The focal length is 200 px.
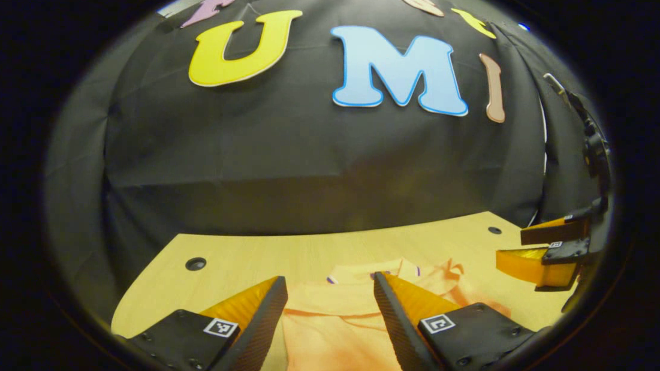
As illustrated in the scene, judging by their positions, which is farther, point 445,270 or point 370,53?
point 370,53

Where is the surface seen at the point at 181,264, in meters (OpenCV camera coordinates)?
(-0.355, 0.208, 0.314)

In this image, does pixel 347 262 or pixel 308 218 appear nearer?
pixel 347 262

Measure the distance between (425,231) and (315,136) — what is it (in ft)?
1.384

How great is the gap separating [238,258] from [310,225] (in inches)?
8.52

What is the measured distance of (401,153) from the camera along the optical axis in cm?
47.7

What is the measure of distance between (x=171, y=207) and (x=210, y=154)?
0.244 metres

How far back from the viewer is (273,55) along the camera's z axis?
0.384m

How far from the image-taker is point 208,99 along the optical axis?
0.387m

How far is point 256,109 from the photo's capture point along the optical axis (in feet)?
1.352

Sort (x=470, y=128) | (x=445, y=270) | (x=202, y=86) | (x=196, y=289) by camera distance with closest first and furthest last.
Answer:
(x=196, y=289) → (x=445, y=270) → (x=202, y=86) → (x=470, y=128)

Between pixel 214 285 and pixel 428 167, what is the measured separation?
617 mm

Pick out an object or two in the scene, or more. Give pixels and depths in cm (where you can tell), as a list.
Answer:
- shirt [334,345]
- table [232,258]: 37.7 cm

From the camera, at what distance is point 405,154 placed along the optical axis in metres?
0.479

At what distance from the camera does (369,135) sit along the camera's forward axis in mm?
458

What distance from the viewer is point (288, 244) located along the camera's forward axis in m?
0.455

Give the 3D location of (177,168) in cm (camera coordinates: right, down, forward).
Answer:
(-43.3, -6.1, 41.4)

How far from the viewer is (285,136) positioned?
0.437m
